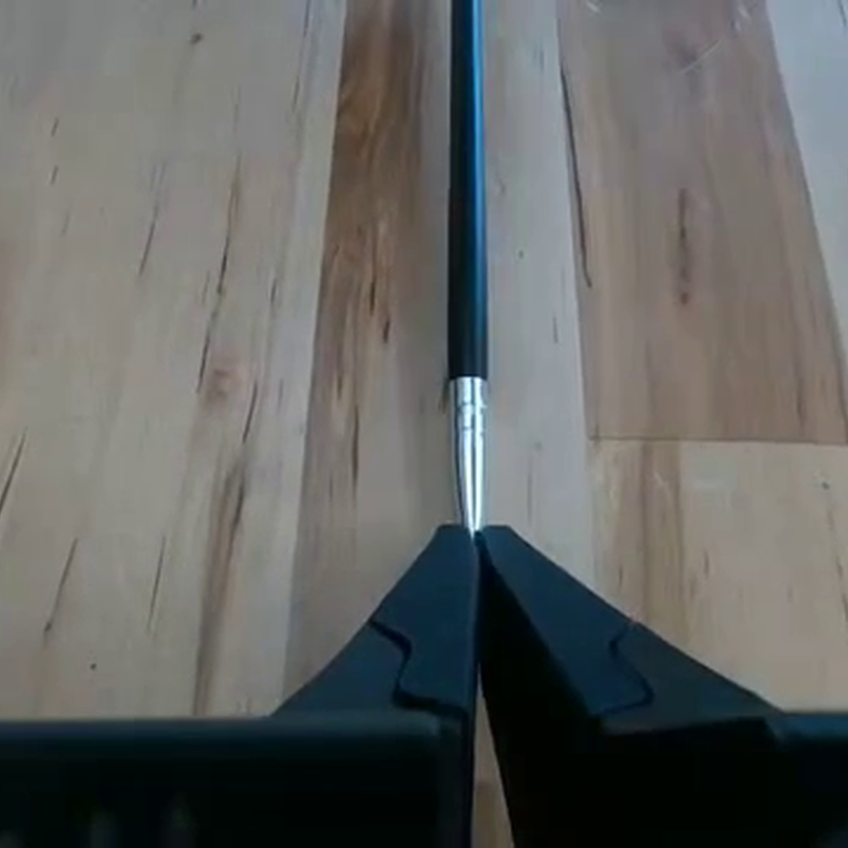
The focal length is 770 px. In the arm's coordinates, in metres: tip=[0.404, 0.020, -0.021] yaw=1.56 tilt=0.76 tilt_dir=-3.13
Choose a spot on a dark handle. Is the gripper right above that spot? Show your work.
Dark handle: at (462, 189)
Going straight down, the gripper lands at: (486, 555)
Gap right in the picture: about -0.003 m
Gap up in the picture: about 0.048 m
Picture right, in the arm's axes = (cos(yaw), sin(yaw)) = (cos(1.56), sin(1.56)) = (0.011, 1.000)
Picture up, in the arm's axes = (-sin(yaw), cos(yaw)) = (-1.000, 0.011)
Move = gap right * picture right + gap up * picture up = -0.003 * (0.011, 1.000) + 0.048 * (-1.000, 0.011) = (-0.048, -0.002) m
New position = tip + move = (0.404, 0.020) + (-0.048, -0.002) = (0.356, 0.018) m
Distance to move = sqrt((-0.048)^2 + (-0.002)^2) = 0.048 m
Lined up (within 0.02 m)? 0.048 >= 0.02, so no
